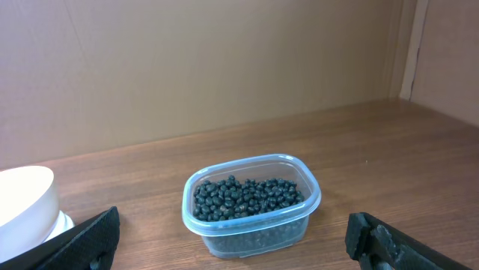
The bowl located at (242,237) — depth (cm)?
Answer: I'd estimate 26.0 centimetres.
check: width of the bowl located at (242,237) < 40 centimetres? Reply YES or NO.
Answer: YES
